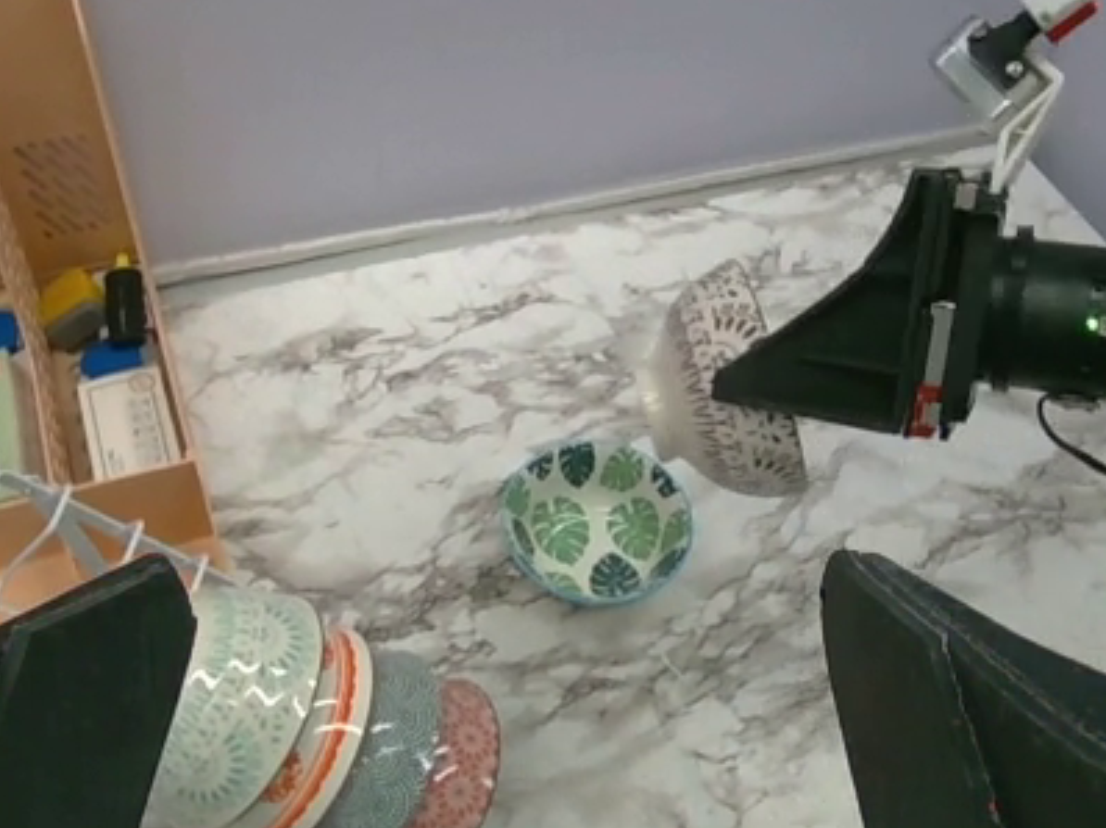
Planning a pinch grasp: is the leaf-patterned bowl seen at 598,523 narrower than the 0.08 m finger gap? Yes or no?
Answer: No
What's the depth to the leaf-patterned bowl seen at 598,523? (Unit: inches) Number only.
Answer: 29
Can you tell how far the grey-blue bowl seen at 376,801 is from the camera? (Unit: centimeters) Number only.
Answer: 49
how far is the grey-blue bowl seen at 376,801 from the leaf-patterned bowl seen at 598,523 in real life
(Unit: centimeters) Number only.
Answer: 30
